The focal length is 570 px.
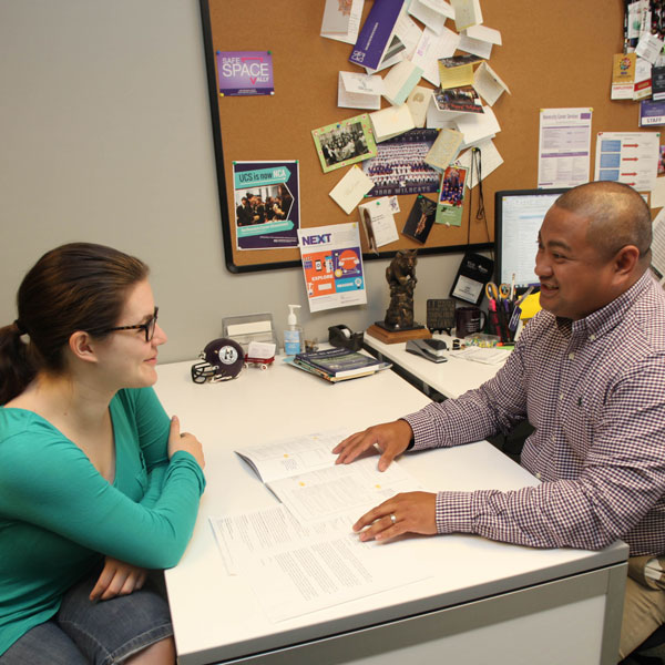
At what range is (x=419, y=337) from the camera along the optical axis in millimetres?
2111

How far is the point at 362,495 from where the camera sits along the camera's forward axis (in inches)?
45.0

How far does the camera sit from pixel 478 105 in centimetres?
215

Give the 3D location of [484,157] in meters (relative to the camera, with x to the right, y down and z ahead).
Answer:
(0.60, -0.69, 2.24)

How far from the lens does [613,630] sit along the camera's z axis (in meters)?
1.04

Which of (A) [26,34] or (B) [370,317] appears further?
(B) [370,317]

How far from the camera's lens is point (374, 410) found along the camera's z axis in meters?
1.55

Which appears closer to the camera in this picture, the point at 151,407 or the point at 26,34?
the point at 151,407

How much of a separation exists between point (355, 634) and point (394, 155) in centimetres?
171

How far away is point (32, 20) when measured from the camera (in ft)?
5.57

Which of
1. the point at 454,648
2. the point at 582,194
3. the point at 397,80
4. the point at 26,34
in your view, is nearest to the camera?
the point at 454,648

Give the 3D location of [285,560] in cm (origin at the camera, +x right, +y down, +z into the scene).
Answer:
(-8, 38, 96)

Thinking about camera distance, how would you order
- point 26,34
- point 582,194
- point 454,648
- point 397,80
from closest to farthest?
point 454,648 < point 582,194 < point 26,34 < point 397,80

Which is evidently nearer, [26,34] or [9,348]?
[9,348]

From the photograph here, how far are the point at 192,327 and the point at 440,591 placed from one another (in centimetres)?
142

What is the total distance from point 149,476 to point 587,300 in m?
1.01

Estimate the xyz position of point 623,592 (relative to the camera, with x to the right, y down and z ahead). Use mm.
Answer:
(513, 459, 1008)

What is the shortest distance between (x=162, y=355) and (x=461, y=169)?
1.33 meters

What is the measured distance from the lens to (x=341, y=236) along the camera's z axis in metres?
2.14

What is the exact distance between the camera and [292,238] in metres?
2.09

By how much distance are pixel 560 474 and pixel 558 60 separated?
1751mm

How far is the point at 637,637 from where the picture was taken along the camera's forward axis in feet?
3.87

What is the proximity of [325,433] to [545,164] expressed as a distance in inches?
62.3
